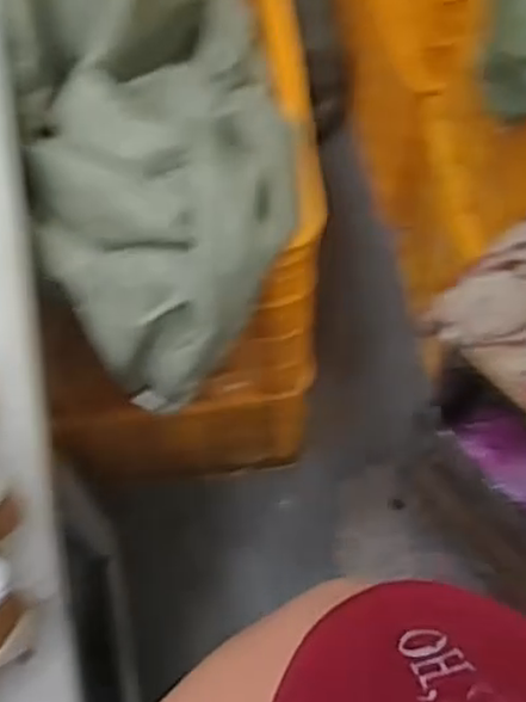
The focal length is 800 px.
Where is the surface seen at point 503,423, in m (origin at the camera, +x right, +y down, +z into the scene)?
(0.324, 0.099, 1.082)

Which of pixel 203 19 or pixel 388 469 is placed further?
pixel 388 469

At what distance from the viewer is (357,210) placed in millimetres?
1945

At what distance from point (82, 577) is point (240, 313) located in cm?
60.2

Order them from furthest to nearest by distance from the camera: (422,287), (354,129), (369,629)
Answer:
(354,129) > (422,287) > (369,629)

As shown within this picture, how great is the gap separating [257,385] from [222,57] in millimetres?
438

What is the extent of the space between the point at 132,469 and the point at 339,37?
3.908 feet

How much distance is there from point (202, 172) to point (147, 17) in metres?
0.296

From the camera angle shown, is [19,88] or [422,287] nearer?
[19,88]

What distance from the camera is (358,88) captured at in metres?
1.783

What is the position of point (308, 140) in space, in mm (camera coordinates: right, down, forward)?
(51, -240, 950)

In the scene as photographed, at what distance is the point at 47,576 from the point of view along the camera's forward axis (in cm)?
61.3

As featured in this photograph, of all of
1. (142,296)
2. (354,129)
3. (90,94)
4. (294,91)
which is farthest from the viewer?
(354,129)

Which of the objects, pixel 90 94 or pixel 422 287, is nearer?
pixel 90 94

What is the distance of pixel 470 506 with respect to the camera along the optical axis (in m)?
1.084

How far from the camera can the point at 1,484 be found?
1.952 ft

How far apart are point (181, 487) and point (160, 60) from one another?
653mm

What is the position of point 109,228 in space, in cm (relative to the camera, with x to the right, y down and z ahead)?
(-17.3, -13.5, 90.6)

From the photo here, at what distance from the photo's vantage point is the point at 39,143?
926 millimetres

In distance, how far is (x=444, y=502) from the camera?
119.0cm

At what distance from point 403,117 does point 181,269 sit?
2.690 ft

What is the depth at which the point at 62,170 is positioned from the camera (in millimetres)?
920

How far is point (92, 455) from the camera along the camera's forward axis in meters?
1.261
